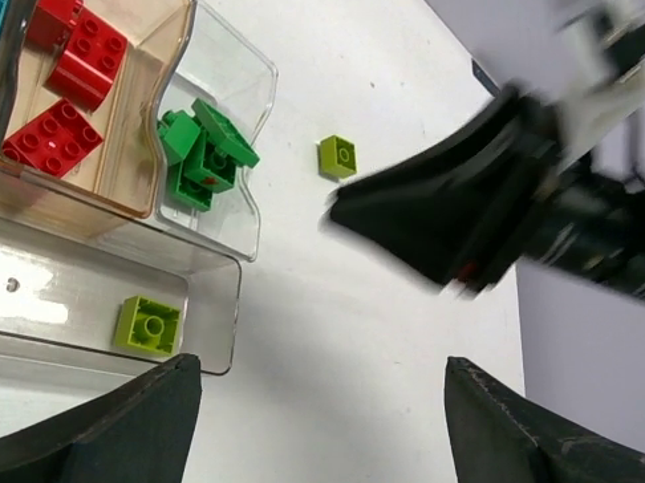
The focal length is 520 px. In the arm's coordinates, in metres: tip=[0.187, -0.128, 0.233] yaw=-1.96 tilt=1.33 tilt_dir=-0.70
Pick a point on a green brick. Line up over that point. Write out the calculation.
Green brick: pixel (223, 134)
Spot straight below the gripper: (16, 411)
Gap right in the image ~ 0.070 m
Gap up in the image ~ 0.182 m
Image right, in the arm's axes = (cos(yaw), sin(yaw)) = (cos(-1.96), sin(-1.96)) = (-0.379, -0.925)
Image up, in the arm's axes = (-sin(yaw), cos(yaw)) = (0.925, -0.379)
Move = gap right * image right + gap up * image up = 0.070 * (-0.379, -0.925) + 0.182 * (0.925, -0.379) = (0.142, -0.134) m
New position = tip + move = (0.187, -0.128) + (0.142, -0.134) = (0.329, -0.262) m
Distance to move = sqrt(0.142**2 + (-0.134)**2) = 0.195 m
Lined up before moving (within 0.02 m)? 0.195 >= 0.02, so no
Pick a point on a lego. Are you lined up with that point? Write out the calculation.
Lego: pixel (146, 327)
Spot straight below the gripper: (16, 411)
Gap right in the image ~ 0.064 m
Gap up in the image ~ 0.059 m
Image right, in the arm's axes = (cos(yaw), sin(yaw)) = (cos(-1.96), sin(-1.96)) = (-0.379, -0.925)
Image up, in the arm's axes = (-sin(yaw), cos(yaw)) = (0.925, -0.379)
Move = gap right * image right + gap up * image up = 0.064 * (-0.379, -0.925) + 0.059 * (0.925, -0.379) = (0.030, -0.082) m
New position = tip + move = (0.187, -0.128) + (0.030, -0.082) = (0.217, -0.210) m
Distance to move = sqrt(0.030**2 + (-0.082)**2) = 0.087 m
Lined up (within 0.02 m)? 0.087 >= 0.02, so no
